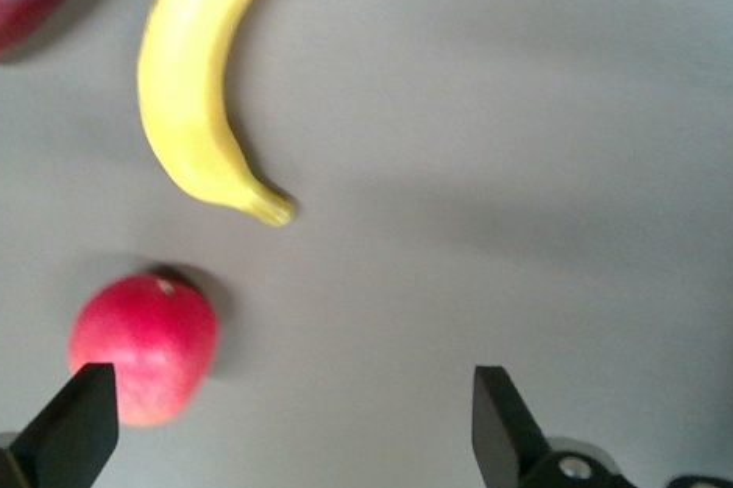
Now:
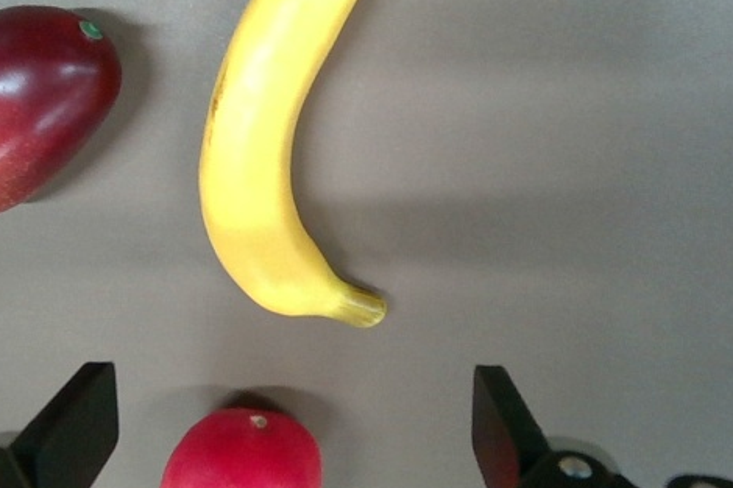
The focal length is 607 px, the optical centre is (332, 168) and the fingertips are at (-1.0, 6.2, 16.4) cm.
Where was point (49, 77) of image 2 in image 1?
out of view
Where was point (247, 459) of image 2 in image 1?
[147, 315]
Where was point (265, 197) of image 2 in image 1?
[194, 92]
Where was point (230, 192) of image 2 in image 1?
[161, 82]
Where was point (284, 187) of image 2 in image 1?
[212, 87]
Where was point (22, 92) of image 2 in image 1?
out of view
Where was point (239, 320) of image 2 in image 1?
[166, 200]
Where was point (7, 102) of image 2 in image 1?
out of view
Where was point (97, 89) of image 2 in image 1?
out of view
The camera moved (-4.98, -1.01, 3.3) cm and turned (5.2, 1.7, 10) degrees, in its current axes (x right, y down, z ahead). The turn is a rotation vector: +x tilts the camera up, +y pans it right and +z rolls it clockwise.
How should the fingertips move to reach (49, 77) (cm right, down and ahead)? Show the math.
Same point in image 1: out of view, so can't triangulate
Depth ~ 22.9 cm
Right of the camera = (x - centre x) * depth / focal length = (49 - 332) * 22.9 / 607 = -10.7 cm
Down from the camera = (y - centre y) * depth / focal length = (77 - 168) * 22.9 / 607 = -3.4 cm
Offset = (right, down, depth) - fingertips = (-10.7, -3.4, 22.9) - (-1.0, 6.2, 16.4) = (-9.7, -9.6, 6.5) cm
If I closed now, would that point be between the fingertips? no
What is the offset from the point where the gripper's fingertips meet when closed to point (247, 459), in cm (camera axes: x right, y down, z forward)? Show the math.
Same point in image 1: (147, 315)
Lens distortion: small
Without the rotation = (147, 315) rotated by (-5.2, -1.7, -10) degrees = (156, 409)
Shift in x = 156 - 247 = -91 px
Pixels from centre = 156 - 332 = -176 px
Depth = (focal length * move right - pixels from centre * move ahead) / shift = (607 * (-4.98) - (-176) * 3.3) / (-91) = (-3022.86 - (-580.8)) / (-91) = -2442.06 / (-91) = 26.8 cm
Right of the camera = (x - centre x) * depth / focal length = (247 - 332) * 26.8 / 607 = -3.8 cm
Down from the camera = (y - centre y) * depth / focal length = (459 - 168) * 26.8 / 607 = 12.8 cm
Offset = (right, down, depth) - fingertips = (-3.8, 12.8, 26.8) - (-1.0, 6.2, 16.4) = (-2.8, 6.6, 10.4) cm
If I closed now, would that point be between the fingertips? no
